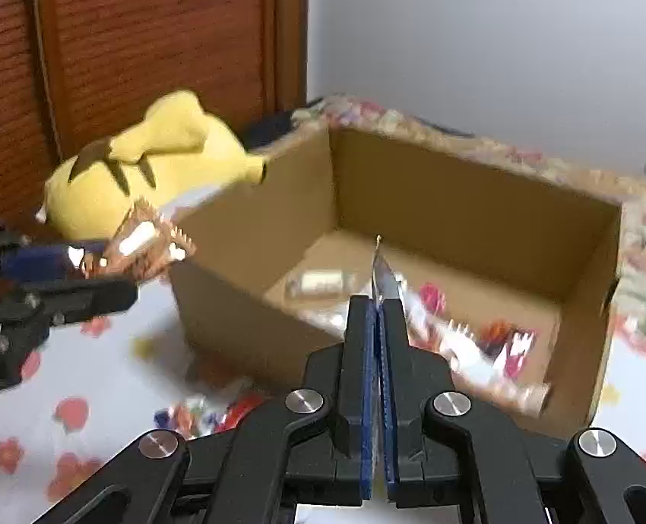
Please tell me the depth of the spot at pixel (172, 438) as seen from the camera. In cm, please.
7.5 cm

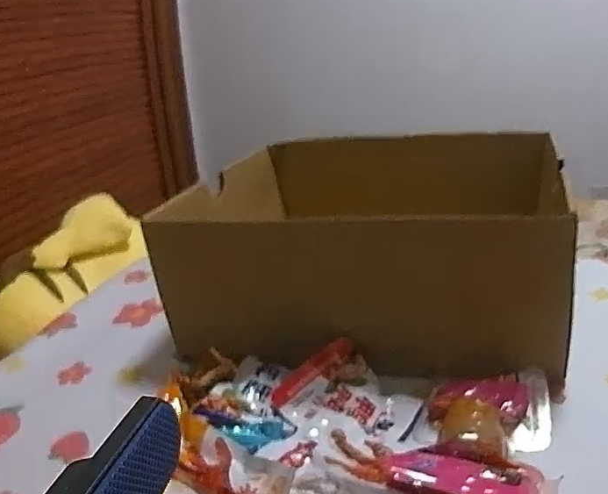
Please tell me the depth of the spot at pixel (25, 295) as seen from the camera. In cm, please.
73.0 cm

